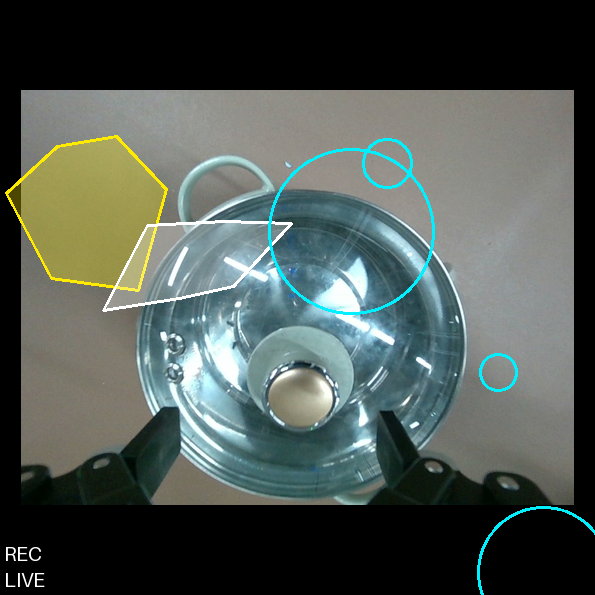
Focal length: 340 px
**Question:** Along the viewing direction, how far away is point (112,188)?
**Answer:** 34.6 cm

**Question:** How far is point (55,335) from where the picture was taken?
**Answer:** 37.8 cm

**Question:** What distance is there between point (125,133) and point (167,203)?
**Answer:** 7.8 cm

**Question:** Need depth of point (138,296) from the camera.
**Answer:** 37.0 cm

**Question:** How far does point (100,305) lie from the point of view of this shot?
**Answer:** 37.2 cm

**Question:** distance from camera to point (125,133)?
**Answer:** 33.6 cm

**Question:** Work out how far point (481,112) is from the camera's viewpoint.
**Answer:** 33.4 cm

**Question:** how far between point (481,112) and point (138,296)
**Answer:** 40.9 cm

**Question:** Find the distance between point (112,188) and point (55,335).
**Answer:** 18.1 cm

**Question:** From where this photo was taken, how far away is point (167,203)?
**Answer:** 35.0 cm

